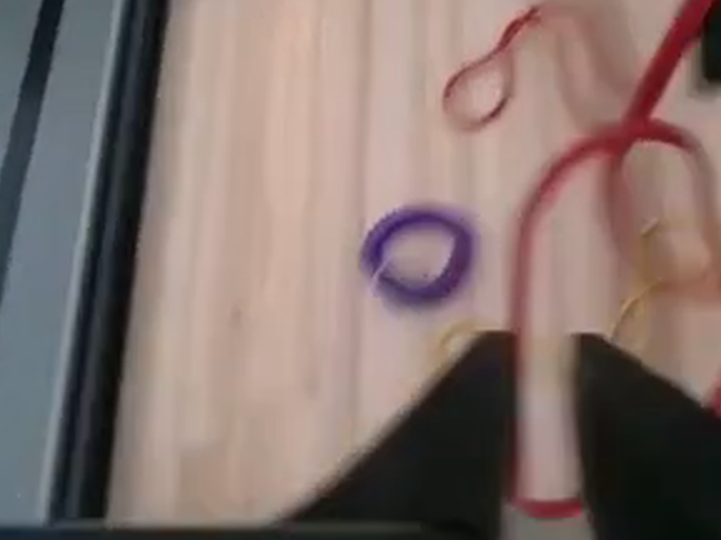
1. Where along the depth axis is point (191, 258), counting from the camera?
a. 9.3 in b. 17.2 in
b
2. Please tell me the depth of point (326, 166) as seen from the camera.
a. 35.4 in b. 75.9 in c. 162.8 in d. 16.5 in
d
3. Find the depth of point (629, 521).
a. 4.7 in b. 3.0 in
b
